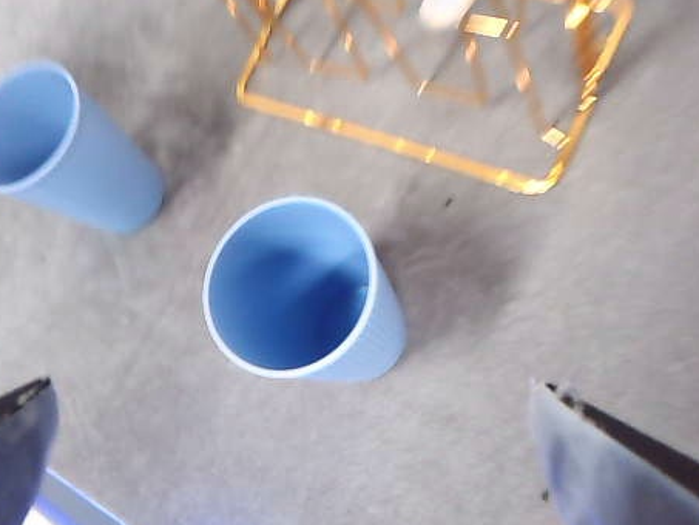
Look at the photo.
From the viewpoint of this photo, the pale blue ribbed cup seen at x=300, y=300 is 38.4 centimetres away.
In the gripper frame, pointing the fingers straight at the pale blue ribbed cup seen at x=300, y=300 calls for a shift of 0.5 centimetres left and 8.6 centimetres down.
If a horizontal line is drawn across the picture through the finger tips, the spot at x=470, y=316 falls above it.
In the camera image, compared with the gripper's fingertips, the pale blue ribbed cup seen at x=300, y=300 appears higher.
